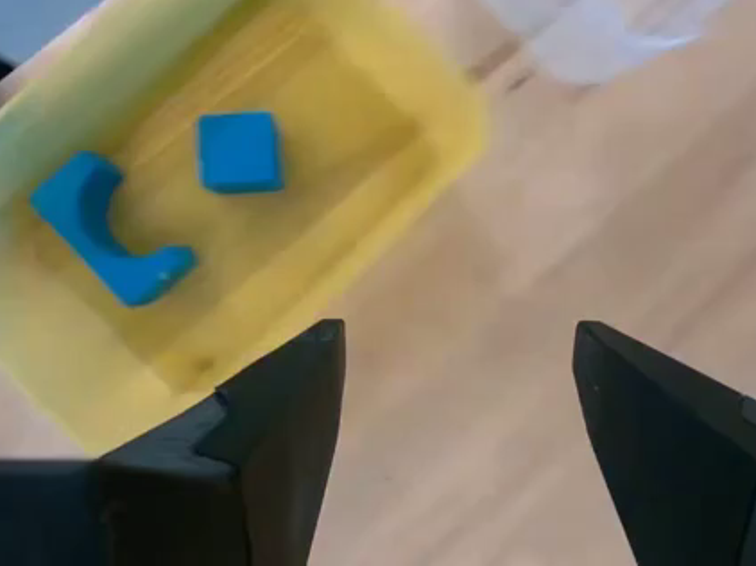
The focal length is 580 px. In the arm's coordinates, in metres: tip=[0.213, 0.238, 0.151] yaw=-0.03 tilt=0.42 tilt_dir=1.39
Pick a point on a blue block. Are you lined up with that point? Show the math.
Blue block: pixel (240, 165)
Where the gripper would land: (418, 312)
Gap right in the picture ~ -0.074 m
Gap up in the picture ~ 0.061 m
Picture right, in the arm's axes = (cos(yaw), sin(yaw)) = (cos(-0.03), sin(-0.03)) = (1.000, -0.030)
Picture up, in the arm's axes = (-sin(yaw), cos(yaw)) = (0.030, 1.000)
Move = gap right * picture right + gap up * picture up = -0.074 * (1.000, -0.030) + 0.061 * (0.030, 1.000) = (-0.072, 0.063) m
Goal = tip + move = (0.213, 0.238) + (-0.072, 0.063) = (0.141, 0.301) m
Distance to move = sqrt((-0.072)**2 + 0.063**2) = 0.096 m
Lined up (within 0.02 m)? 0.096 >= 0.02, so no
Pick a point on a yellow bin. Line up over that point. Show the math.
Yellow bin: pixel (253, 27)
Where the gripper would land: (418, 312)
Gap right in the picture ~ -0.076 m
Gap up in the picture ~ 0.131 m
Picture right, in the arm's axes = (cos(yaw), sin(yaw)) = (cos(-0.03), sin(-0.03)) = (1.000, -0.030)
Picture up, in the arm's axes = (-sin(yaw), cos(yaw)) = (0.030, 1.000)
Move = gap right * picture right + gap up * picture up = -0.076 * (1.000, -0.030) + 0.131 * (0.030, 1.000) = (-0.072, 0.133) m
Goal = tip + move = (0.213, 0.238) + (-0.072, 0.133) = (0.141, 0.371) m
Distance to move = sqrt((-0.072)**2 + 0.133**2) = 0.151 m
Already lined up (within 0.02 m)? 0.151 >= 0.02, so no
